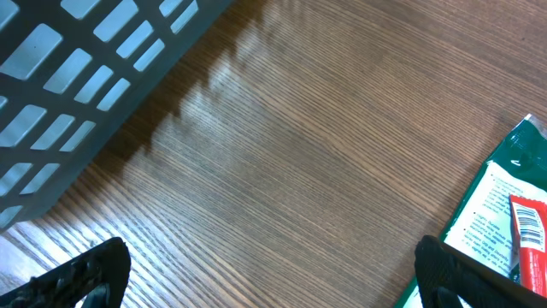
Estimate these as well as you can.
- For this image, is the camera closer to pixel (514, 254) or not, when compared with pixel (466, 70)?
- yes
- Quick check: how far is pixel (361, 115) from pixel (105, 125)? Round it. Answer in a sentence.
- It's about 21 centimetres.
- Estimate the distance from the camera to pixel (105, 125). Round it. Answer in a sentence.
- Pixel (105, 125) sits about 21 centimetres away.
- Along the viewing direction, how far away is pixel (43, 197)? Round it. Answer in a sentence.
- I'd say 21 centimetres.
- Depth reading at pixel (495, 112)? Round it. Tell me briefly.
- Maybe 23 centimetres.
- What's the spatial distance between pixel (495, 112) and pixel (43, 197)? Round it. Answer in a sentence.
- That's roughly 37 centimetres.
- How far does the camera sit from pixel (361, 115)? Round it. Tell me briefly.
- 23 centimetres, roughly.
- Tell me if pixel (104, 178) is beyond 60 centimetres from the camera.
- no
